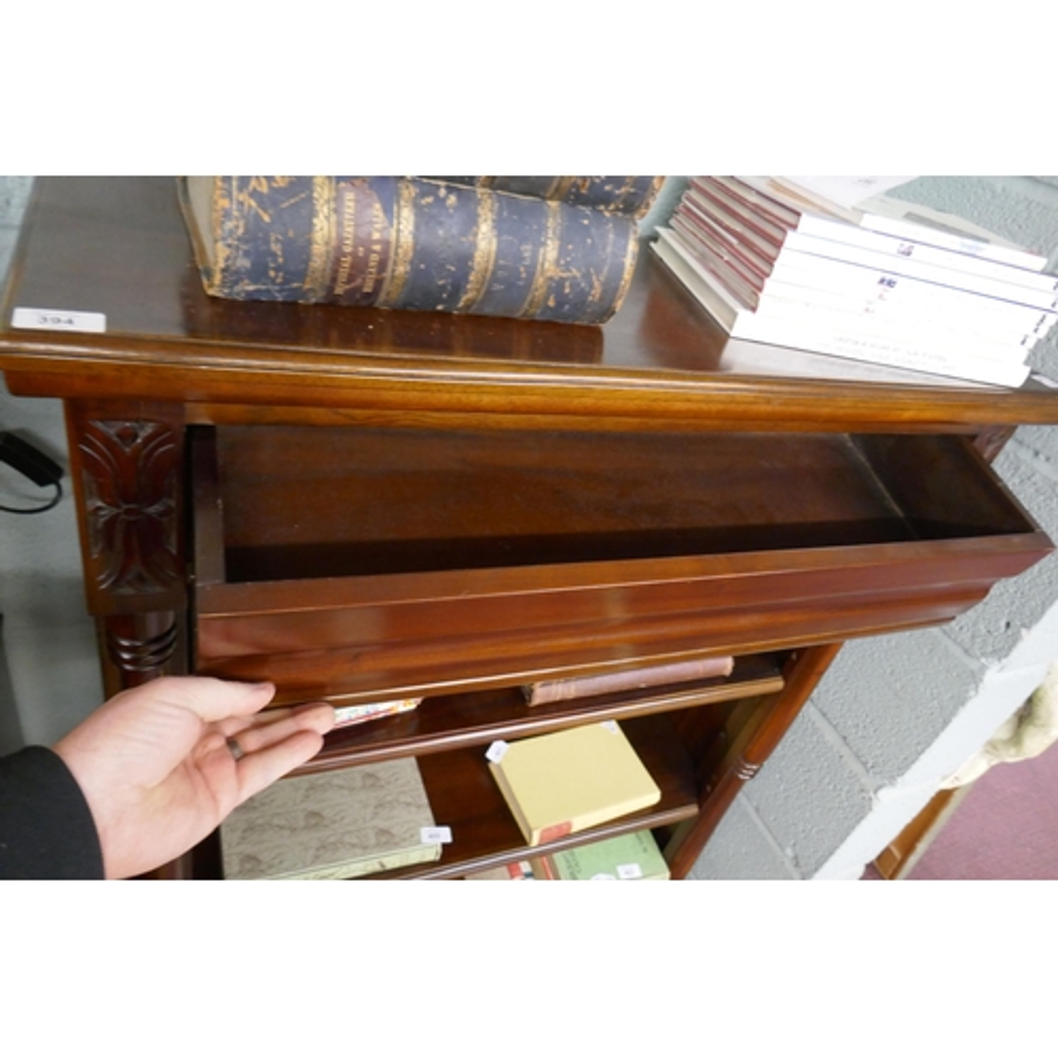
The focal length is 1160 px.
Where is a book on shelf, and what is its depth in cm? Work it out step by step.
Position in the image: (407, 244)
Edges: (187, 223), (631, 265)
Span in pixels = √((631 - 187)² + (265 - 223)²) = 446 px
Real span ≈ 26.6 cm
Distance = focal length × real span / span in pixels = 1160 × 26.6 / 446 = 69.2 cm
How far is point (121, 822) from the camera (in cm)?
75.7
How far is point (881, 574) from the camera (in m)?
0.805
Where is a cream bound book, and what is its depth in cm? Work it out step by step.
Position in the image: (331, 826)
Edges: (221, 845), (428, 807)
Span in pixels = √((428 - 221)² + (845 - 807)²) = 210 px
Real span ≈ 18.6 cm
Distance = focal length × real span / span in pixels = 1160 × 18.6 / 210 = 102.7 cm
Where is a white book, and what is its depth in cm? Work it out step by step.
Position in the image: (830, 335)
Edges: (652, 246), (1016, 386)
Span in pixels = √((1016 - 652)² + (386 - 246)²) = 390 px
Real span ≈ 28.1 cm
Distance = focal length × real span / span in pixels = 1160 × 28.1 / 390 = 83.6 cm
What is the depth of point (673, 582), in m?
0.745
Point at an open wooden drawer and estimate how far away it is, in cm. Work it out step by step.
Position in the image: (572, 553)
Edges: (197, 566), (1042, 534)
Span in pixels = √((1042 - 197)² + (566 - 534)²) = 846 px
Real span ≈ 58.2 cm
Distance = focal length × real span / span in pixels = 1160 × 58.2 / 846 = 79.8 cm
